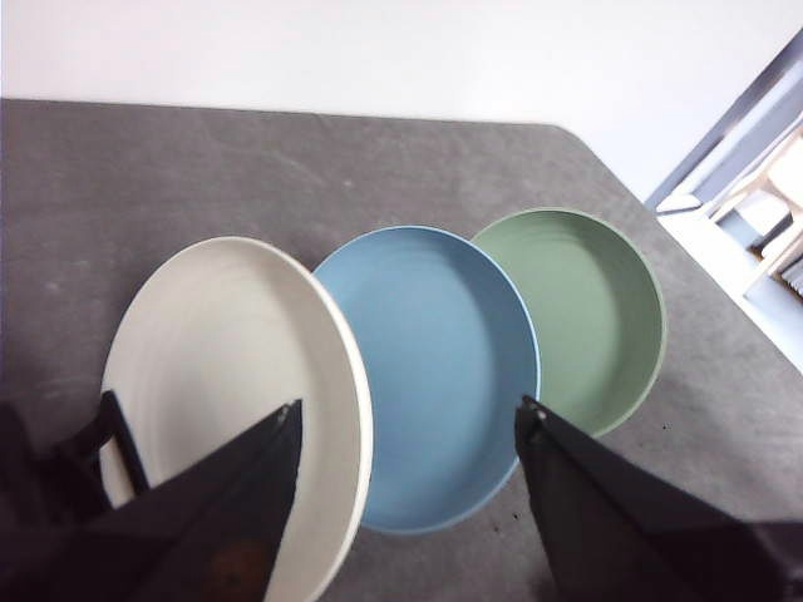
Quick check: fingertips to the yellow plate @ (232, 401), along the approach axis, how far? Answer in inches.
7.0 in
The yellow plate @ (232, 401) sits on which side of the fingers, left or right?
left
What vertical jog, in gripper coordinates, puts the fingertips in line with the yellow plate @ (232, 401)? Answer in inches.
down: 4.0 in
